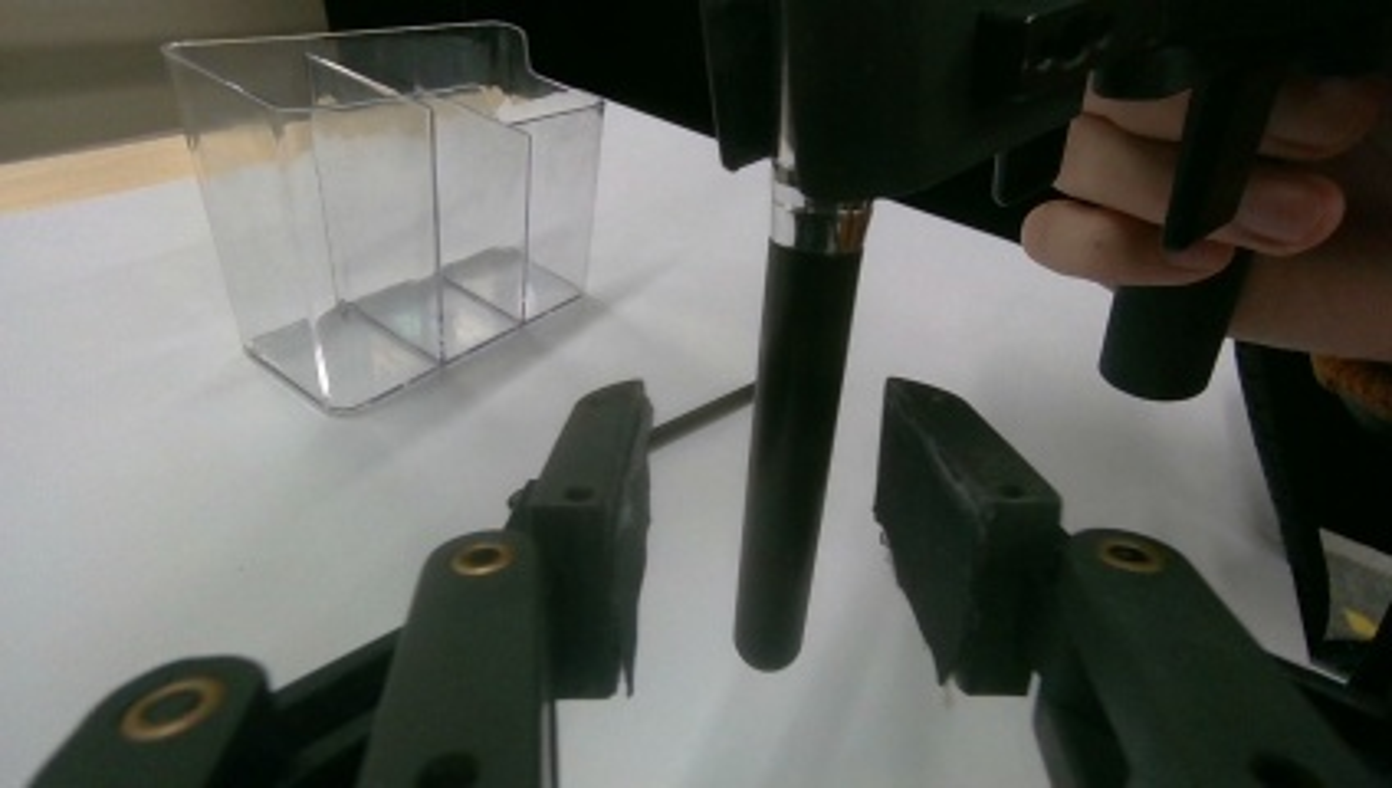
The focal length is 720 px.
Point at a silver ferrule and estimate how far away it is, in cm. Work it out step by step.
Position in the image: (819, 228)
Edge pixels: (774, 204), (863, 226)
Apparent size = sqrt((863 - 774)^2 + (226 - 204)^2) = 92 px
Physical size: about 1.1 cm
Depth = focal length * physical size / apparent size = 720 * 1.1 / 92 = 8.6 cm
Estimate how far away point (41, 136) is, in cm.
115.4
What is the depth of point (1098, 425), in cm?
31.3
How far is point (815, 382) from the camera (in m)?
0.091
